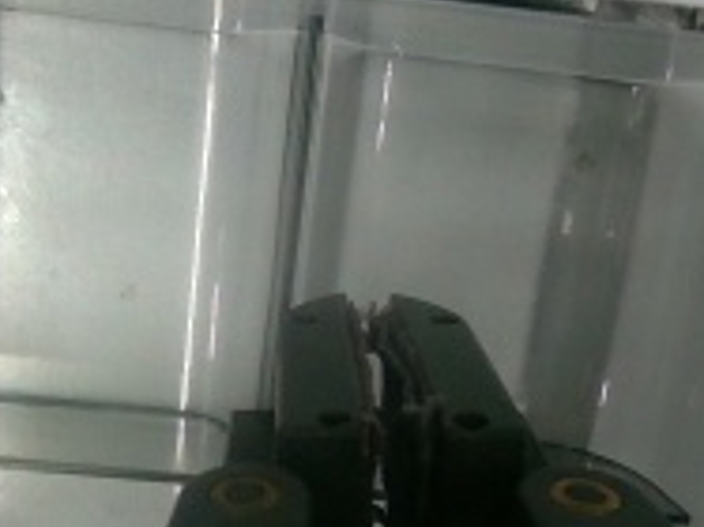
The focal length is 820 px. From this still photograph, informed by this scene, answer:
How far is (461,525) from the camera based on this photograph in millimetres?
75

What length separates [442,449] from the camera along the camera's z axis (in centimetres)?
7.5

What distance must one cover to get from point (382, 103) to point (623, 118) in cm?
3.7

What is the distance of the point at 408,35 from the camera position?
12.0 centimetres

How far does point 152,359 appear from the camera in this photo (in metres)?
0.127

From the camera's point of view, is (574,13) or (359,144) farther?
(359,144)

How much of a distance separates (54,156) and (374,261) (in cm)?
5.1

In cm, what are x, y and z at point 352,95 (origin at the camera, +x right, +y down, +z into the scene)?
(0.0, -2.5, 12.4)

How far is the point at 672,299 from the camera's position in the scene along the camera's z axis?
0.135 m

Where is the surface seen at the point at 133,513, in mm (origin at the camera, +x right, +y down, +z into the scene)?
(-36, 41, 130)

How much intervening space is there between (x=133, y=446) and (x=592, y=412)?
75 millimetres

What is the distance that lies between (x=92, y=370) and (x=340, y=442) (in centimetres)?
6.4

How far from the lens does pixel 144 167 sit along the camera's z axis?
0.122 m

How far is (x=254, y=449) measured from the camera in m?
0.082

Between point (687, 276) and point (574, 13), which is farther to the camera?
point (687, 276)

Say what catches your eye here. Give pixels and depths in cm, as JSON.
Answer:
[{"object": "box", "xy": [35, 163], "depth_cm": 12.0}]

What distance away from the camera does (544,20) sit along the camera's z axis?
8.5 cm
